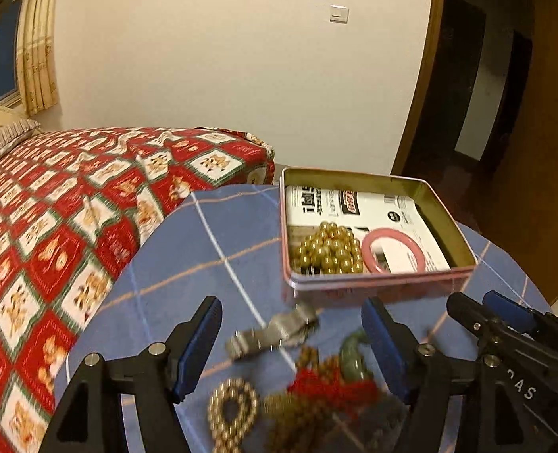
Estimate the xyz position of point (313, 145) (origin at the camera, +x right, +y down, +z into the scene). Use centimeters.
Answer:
(19.4, -46.1, 132.9)

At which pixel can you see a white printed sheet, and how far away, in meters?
(368, 204), 0.303 meters

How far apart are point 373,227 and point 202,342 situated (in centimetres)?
24.5

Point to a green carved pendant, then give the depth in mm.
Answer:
(354, 355), 141 mm

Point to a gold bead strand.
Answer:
[231,419]

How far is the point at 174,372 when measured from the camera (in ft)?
0.21

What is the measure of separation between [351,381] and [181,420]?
4.74 inches

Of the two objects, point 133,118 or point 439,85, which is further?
point 439,85

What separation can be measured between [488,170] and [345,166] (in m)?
2.46

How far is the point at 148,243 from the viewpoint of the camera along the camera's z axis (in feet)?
0.75

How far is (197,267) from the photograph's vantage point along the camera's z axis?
21.9 centimetres

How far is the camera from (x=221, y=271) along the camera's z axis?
0.22 m

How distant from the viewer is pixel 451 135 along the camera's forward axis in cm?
222.5

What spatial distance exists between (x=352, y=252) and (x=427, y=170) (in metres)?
2.22

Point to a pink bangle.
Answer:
[393,250]

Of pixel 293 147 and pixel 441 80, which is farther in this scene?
pixel 441 80

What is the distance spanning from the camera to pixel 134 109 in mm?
1449

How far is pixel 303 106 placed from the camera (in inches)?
47.27

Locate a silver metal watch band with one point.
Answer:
(272, 333)

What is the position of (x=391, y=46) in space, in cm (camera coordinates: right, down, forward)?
(52.9, -88.5, 85.3)

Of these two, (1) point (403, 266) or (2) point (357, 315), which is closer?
(2) point (357, 315)

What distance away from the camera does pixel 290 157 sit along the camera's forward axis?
1.42m

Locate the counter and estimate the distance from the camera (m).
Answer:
(209, 248), 0.237 m
